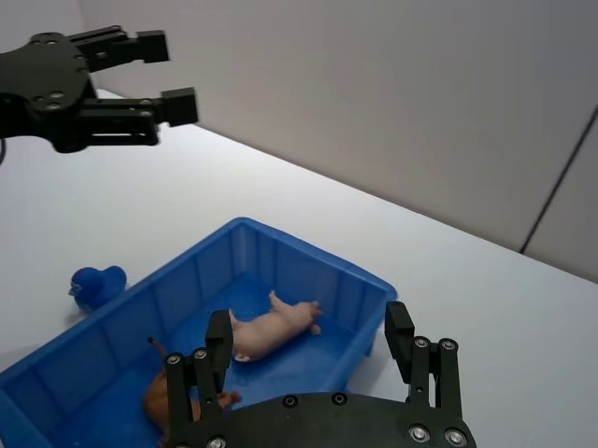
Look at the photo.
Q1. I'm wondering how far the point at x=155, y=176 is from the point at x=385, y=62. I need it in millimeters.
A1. Approx. 380 mm

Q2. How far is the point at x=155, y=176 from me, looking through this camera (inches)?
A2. Approx. 22.9 in

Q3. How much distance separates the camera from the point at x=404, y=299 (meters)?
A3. Approx. 0.401 m

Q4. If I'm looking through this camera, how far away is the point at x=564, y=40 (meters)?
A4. Approx. 0.360 m

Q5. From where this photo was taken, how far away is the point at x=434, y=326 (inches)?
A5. Approx. 14.7 in

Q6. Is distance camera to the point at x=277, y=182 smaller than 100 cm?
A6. Yes

